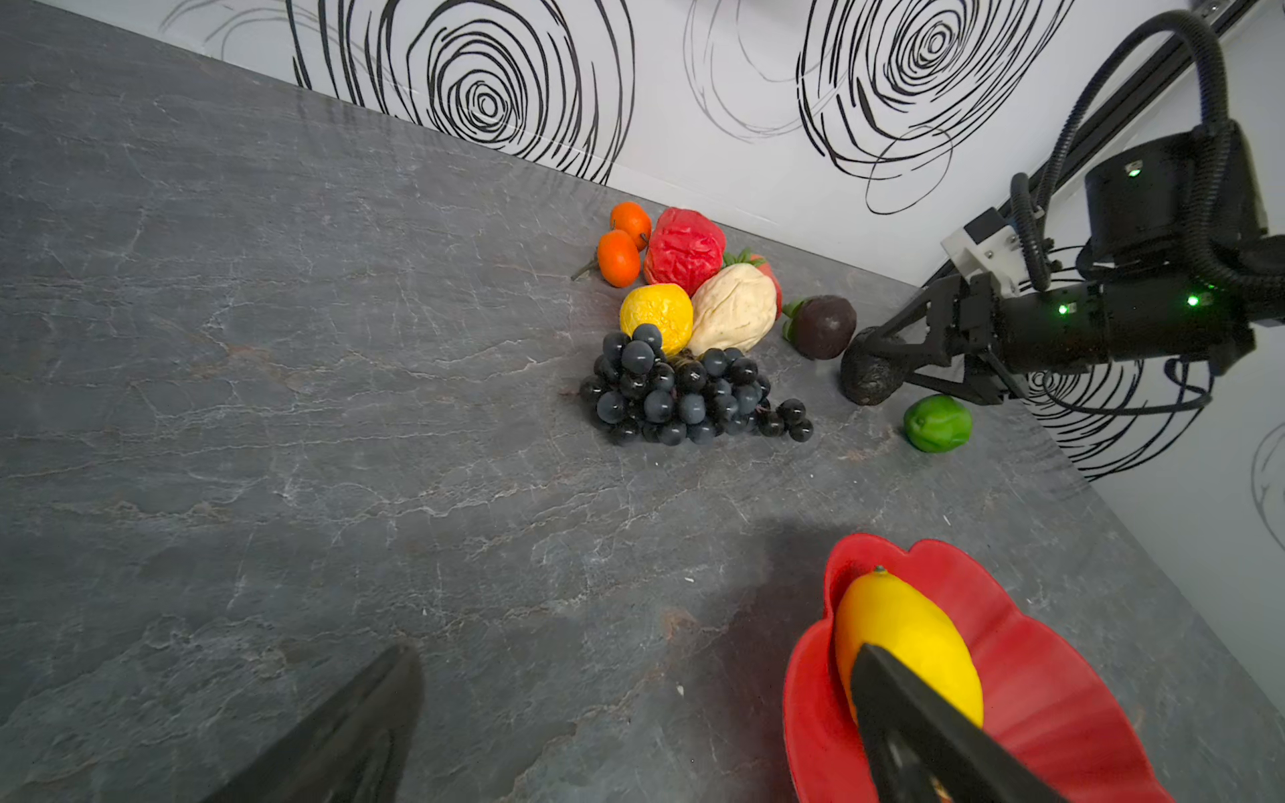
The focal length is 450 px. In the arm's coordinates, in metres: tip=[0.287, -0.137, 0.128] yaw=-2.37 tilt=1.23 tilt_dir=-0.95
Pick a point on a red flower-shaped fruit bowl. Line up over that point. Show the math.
Red flower-shaped fruit bowl: pixel (1043, 696)
Where the gripper would land: (515, 745)
Error right in the picture ≈ 0.302 m
Error up in the picture ≈ 0.031 m
Picture right, in the arm's axes = (cos(yaw), sin(yaw)) = (cos(-2.37), sin(-2.37)) = (-0.717, -0.697)
Picture up, in the arm's axes = (-sin(yaw), cos(yaw)) = (0.697, -0.717)
Move = error right * picture right + error up * picture up = 0.302 * (-0.717, -0.697) + 0.031 * (0.697, -0.717) = (-0.195, -0.233) m
Goal = tip + move = (0.287, -0.137) + (-0.195, -0.233) = (0.092, -0.370) m
Length of the move = sqrt((-0.195)^2 + (-0.233)^2) = 0.304 m
Lined up already (within 0.02 m)? 0.304 >= 0.02, so no
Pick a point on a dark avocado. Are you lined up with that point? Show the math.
Dark avocado: pixel (866, 379)
Where the gripper would land: (515, 745)
Error right in the picture ≈ 0.274 m
Error up in the picture ≈ 0.273 m
Picture right, in the arm's axes = (cos(yaw), sin(yaw)) = (cos(-2.37), sin(-2.37)) = (-0.717, -0.697)
Picture up, in the arm's axes = (-sin(yaw), cos(yaw)) = (0.697, -0.717)
Move = error right * picture right + error up * picture up = 0.274 * (-0.717, -0.697) + 0.273 * (0.697, -0.717) = (-0.006, -0.387) m
Goal = tip + move = (0.287, -0.137) + (-0.006, -0.387) = (0.281, -0.524) m
Length of the move = sqrt((-0.006)^2 + (-0.387)^2) = 0.387 m
Lined up (within 0.02 m)? 0.387 >= 0.02, so no
